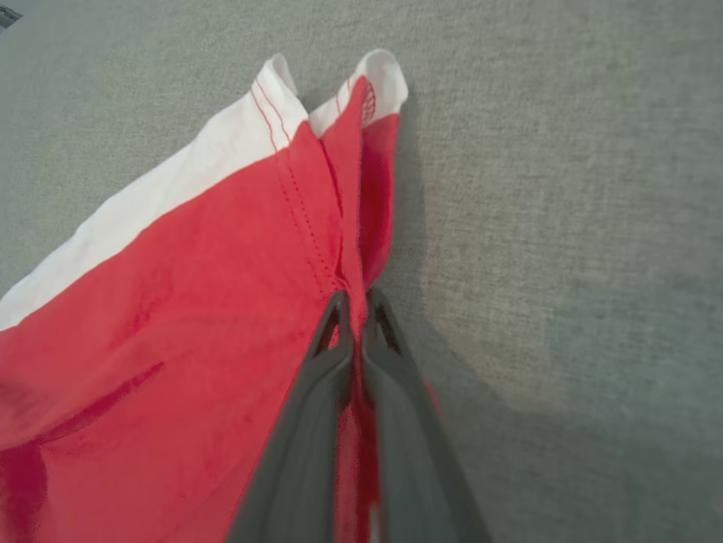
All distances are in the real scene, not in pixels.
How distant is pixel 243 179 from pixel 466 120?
80mm

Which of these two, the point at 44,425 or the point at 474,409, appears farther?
the point at 44,425

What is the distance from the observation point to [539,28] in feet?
0.372

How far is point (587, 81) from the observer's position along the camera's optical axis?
0.345 ft

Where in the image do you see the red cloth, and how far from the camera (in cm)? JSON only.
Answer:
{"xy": [178, 340], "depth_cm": 14.0}

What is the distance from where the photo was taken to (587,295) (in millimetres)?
97

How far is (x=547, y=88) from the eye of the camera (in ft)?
0.356

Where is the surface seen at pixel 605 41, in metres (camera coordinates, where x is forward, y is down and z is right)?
(0.106, -0.065, 0.069)

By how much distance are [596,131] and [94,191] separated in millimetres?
221

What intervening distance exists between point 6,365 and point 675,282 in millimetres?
288

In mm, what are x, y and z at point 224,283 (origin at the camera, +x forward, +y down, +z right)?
(135, 5, -51)

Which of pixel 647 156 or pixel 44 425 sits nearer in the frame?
pixel 647 156

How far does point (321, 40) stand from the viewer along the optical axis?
0.475ft

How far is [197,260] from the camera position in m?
0.142

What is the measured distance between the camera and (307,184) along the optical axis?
122 millimetres

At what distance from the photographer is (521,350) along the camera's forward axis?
0.328 ft

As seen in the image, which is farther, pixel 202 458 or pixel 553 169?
pixel 202 458
